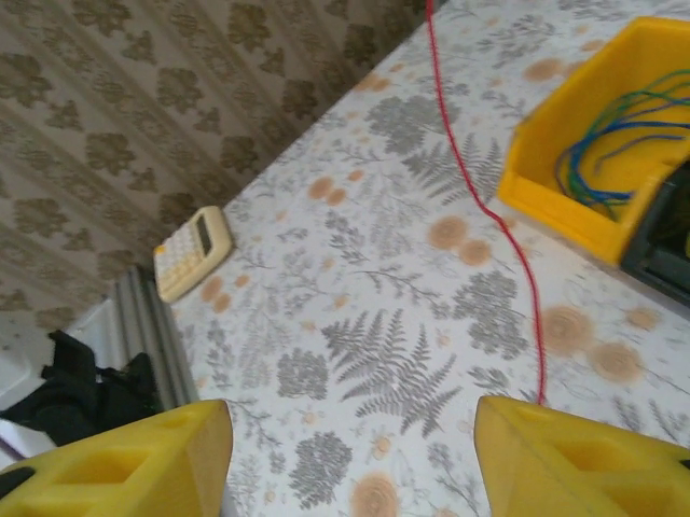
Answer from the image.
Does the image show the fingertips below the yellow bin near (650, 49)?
Yes.
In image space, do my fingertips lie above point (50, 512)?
Yes.
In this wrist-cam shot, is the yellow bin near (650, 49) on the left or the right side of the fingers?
Right.
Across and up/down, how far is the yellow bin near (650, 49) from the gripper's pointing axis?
Right: 10.0 in; up: 3.3 in.
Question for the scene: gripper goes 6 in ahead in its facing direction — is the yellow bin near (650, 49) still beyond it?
Yes.
